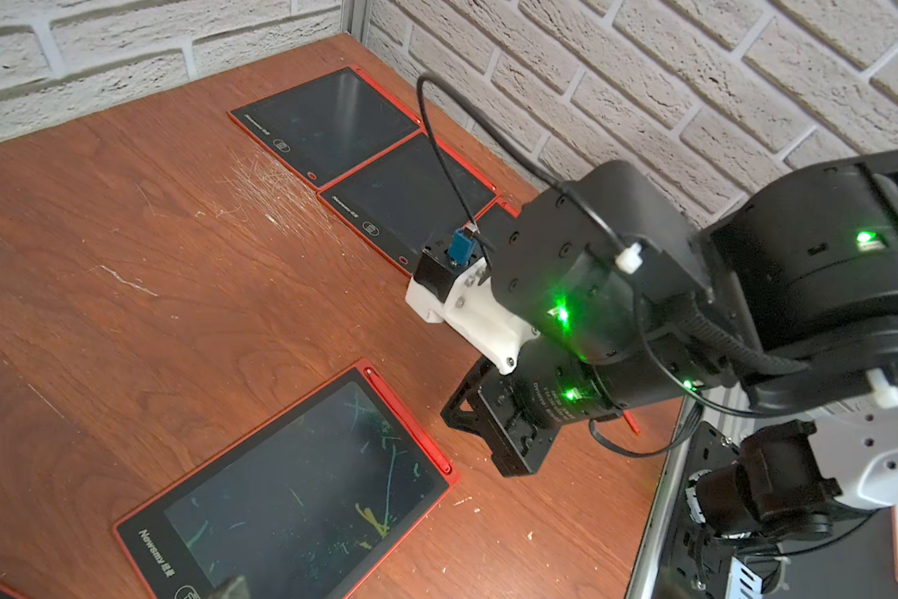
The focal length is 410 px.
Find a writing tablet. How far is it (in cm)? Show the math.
Position in the image: (303, 503)
Opposite edges: (233, 444), (350, 592)
Apparent span = √((350 − 233)² + (592 − 444)²) = 189 px
True span ≈ 14.2 cm
Depth = focal length × true span ÷ apparent span = 410 × 14.2 ÷ 189 = 30.8 cm
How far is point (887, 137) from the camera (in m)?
0.41
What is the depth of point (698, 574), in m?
0.41
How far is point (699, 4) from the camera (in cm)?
43.0
